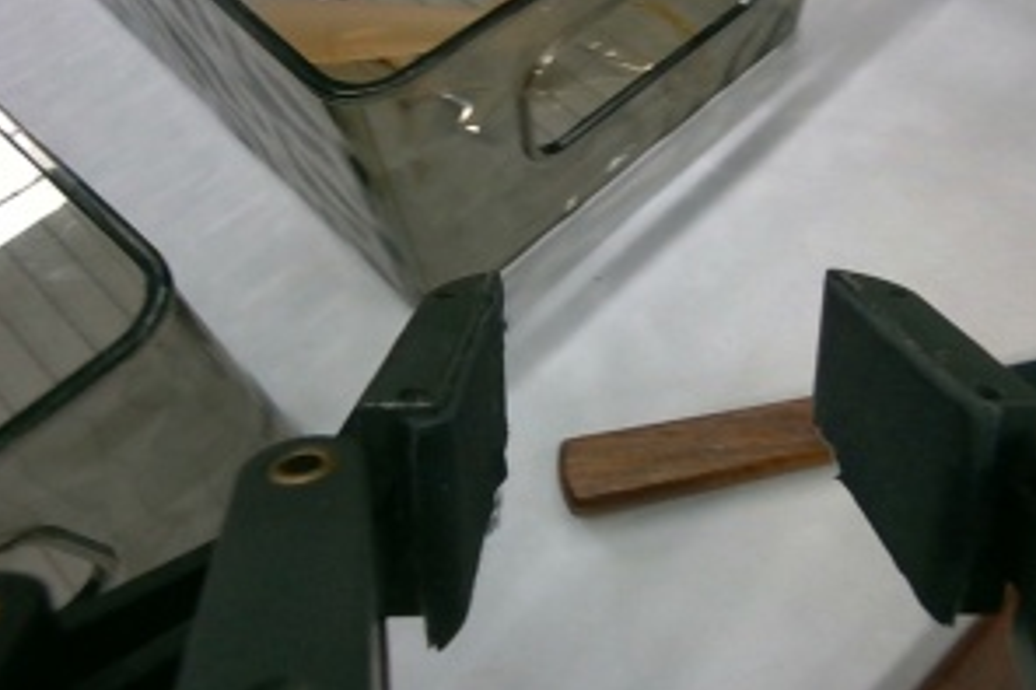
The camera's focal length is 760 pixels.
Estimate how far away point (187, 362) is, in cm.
10.8
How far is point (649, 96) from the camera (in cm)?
18.7
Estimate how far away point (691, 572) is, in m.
0.155
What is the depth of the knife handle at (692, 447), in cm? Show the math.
True span ≈ 1.4 cm
Endpoints: (687, 417), (699, 486)
Span in the image = √((699 - 687)² + (486 - 417)²) = 70 px
Depth = focal length · true span / span in the image = 760 · 1.4 / 70 = 15.2 cm
